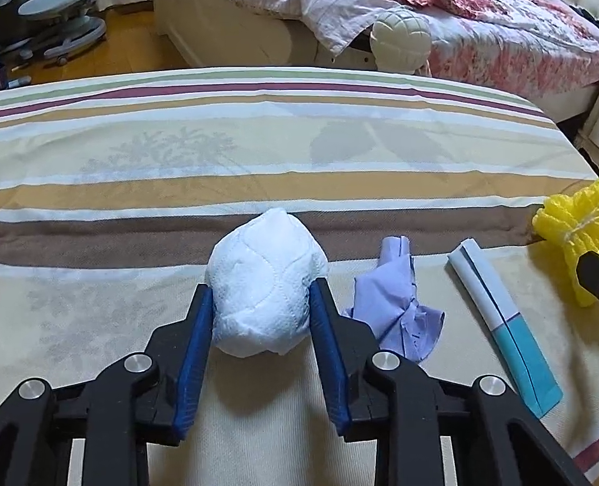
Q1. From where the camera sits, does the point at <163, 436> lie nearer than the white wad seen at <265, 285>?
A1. yes

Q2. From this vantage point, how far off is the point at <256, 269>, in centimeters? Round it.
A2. approx. 11 cm

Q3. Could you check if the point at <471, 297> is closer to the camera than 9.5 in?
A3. yes

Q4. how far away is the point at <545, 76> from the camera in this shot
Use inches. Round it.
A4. approx. 31 in

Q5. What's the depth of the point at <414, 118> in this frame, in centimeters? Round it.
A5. approx. 25 cm

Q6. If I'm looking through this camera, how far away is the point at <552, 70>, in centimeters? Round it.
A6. approx. 80 cm

